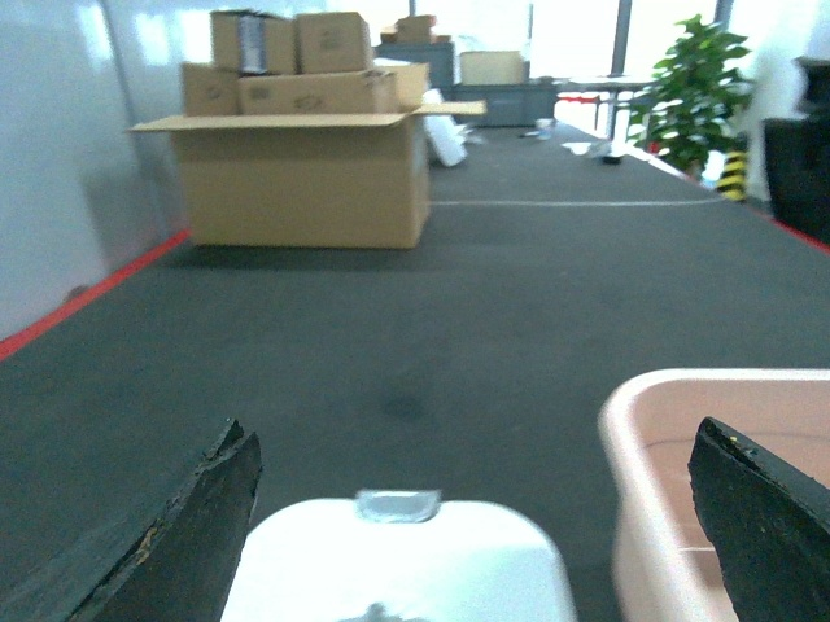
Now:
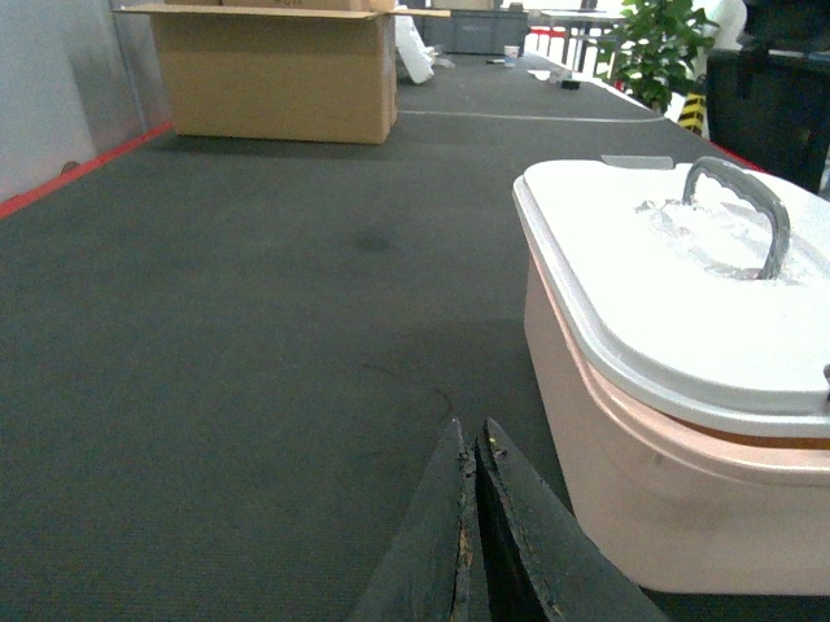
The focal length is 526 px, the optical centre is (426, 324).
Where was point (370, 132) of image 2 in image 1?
[399, 236]
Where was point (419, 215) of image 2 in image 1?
[459, 355]
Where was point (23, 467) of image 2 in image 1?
out of view
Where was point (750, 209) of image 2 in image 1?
out of view
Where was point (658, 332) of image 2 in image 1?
out of view
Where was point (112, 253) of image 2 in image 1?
[92, 427]
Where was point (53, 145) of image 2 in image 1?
[58, 273]
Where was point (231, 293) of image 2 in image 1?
hidden
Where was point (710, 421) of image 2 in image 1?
out of view
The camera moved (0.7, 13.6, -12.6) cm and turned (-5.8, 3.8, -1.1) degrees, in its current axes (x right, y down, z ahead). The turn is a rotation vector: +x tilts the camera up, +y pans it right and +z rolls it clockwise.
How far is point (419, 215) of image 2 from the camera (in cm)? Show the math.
Same point in image 1: (459, 355)
Lens distortion: small
Corrected for the turn = (459, 355) rotated by (5.8, -3.8, 1.1) degrees = (424, 302)
Disparity in y = 302 − 215 = 87 px
Pixels from centre = 302 − 324 = -22 px
Depth = (focal length × move down − pixels from centre × move ahead) ÷ disparity = (526 × 13.6 − (-22) × (-12.6)) ÷ 87 = (7153.6 − 277.2) ÷ 87 = 6876.4 ÷ 87 = 79.0 cm
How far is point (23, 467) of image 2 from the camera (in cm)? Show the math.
Same point in image 1: out of view, so can't triangulate
Depth ≈ 36.4 cm
